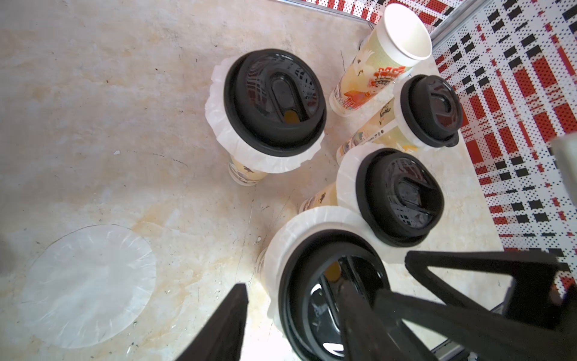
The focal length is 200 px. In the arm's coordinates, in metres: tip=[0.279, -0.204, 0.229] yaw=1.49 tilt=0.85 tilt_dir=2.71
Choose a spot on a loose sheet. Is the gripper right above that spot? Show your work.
Loose sheet: at (89, 286)
Spot straight below the gripper: (261, 277)
Offset right in the picture ≈ -0.160 m
Offset up in the picture ≈ -0.017 m
Picture right, in the arm's axes = (cos(yaw), sin(yaw)) = (cos(1.49), sin(1.49)) = (0.081, 0.997)
Picture up, in the arm's axes = (-sin(yaw), cos(yaw)) = (-0.997, 0.081)
Move = offset right · picture right + offset up · picture up = -0.160 · (0.081, 0.997) + (-0.017) · (-0.997, 0.081) = (0.004, -0.161) m
Goal = tip + move = (0.279, -0.204) + (0.004, -0.161) = (0.283, -0.365) m
Distance to move = √(0.004² + (-0.161)²) = 0.161 m
Lined up (within 0.02 m)? 0.161 ≥ 0.02, so no
